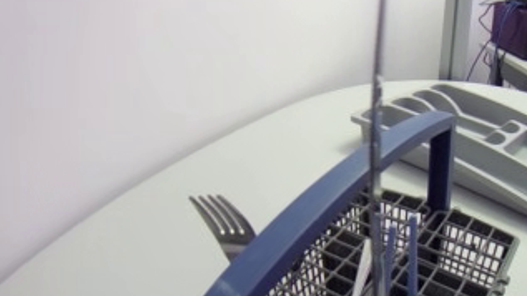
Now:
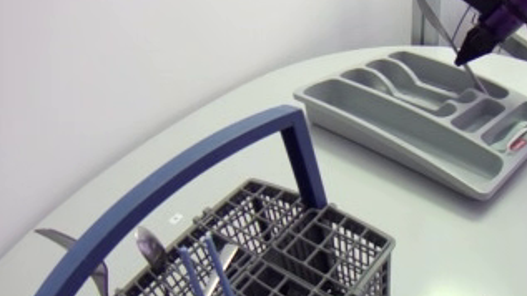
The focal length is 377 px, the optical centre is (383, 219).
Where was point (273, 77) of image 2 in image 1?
[314, 102]
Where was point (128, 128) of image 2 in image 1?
[173, 139]
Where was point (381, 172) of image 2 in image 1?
hidden
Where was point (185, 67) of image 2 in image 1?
[232, 83]
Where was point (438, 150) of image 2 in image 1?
[495, 173]
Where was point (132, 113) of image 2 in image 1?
[178, 124]
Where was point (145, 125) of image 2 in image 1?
[189, 138]
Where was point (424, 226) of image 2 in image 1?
hidden
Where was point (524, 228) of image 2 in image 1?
out of view
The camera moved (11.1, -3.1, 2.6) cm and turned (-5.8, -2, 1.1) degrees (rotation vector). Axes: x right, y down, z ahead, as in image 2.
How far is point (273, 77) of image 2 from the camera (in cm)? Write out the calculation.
Match in image 1: (314, 102)
Lens distortion: too large to triangulate
Estimated depth: about 77.9 cm
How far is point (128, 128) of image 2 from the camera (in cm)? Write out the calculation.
Match in image 1: (173, 139)
Lens distortion: too large to triangulate
Estimated depth: about 58.2 cm
